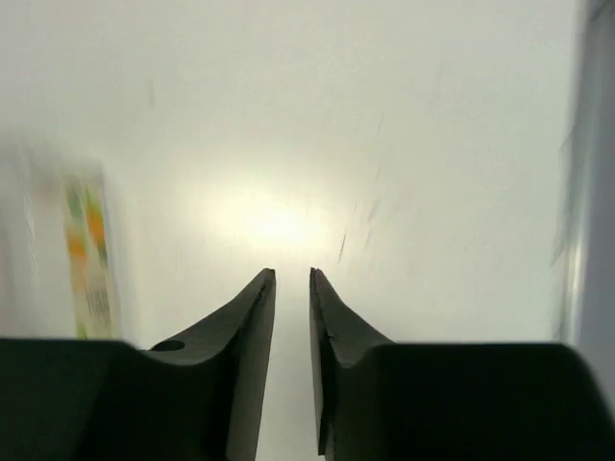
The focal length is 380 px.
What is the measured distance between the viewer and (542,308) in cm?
32.7

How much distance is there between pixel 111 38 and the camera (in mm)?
362

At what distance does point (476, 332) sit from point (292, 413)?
0.568 feet

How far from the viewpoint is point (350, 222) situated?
13.32 inches

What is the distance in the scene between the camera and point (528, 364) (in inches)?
1.29

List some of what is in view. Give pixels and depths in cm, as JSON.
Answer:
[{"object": "rail", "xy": [578, 192], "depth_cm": 34.6}]

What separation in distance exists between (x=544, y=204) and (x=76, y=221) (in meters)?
0.427

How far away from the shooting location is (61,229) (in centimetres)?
34.1

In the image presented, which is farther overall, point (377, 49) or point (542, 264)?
point (377, 49)

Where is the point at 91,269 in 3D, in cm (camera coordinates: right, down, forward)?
(-19.5, 3.0, 33.7)

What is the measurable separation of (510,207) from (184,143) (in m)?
0.305

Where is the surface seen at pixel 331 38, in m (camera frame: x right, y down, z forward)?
(0.022, -0.190, 0.359)

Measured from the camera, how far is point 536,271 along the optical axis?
1.086 feet

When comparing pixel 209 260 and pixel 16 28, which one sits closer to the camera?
pixel 209 260

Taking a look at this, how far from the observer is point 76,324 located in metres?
0.330

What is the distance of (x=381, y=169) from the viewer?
1.128 feet

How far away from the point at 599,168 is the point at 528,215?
0.286ft
